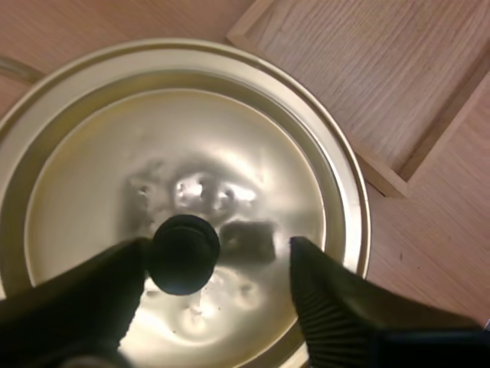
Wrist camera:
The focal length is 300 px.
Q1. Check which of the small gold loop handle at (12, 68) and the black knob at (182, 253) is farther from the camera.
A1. The small gold loop handle is more distant.

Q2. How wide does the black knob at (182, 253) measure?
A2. 2.6 cm wide.

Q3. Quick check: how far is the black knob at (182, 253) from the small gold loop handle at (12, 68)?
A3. I'd say 16.3 cm.

